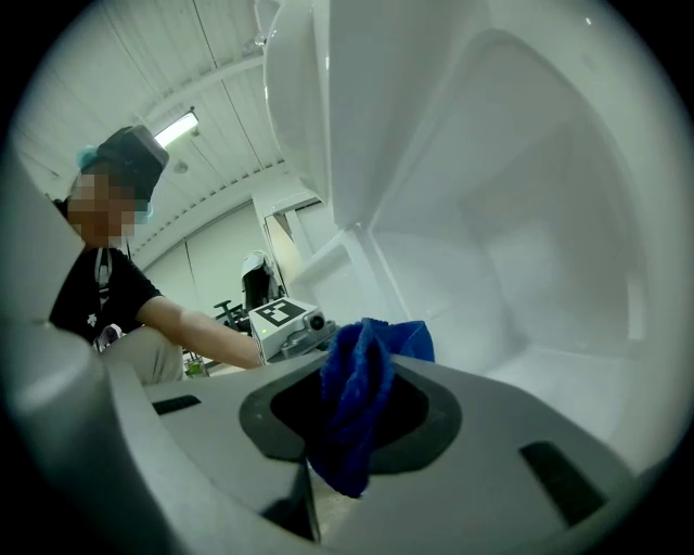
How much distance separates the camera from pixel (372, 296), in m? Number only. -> 0.258
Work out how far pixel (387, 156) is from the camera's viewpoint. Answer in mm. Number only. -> 108
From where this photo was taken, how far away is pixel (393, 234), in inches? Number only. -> 9.0
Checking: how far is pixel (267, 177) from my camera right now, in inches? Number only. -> 99.5
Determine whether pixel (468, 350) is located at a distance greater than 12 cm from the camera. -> Yes
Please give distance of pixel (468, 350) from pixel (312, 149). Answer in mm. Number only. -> 344
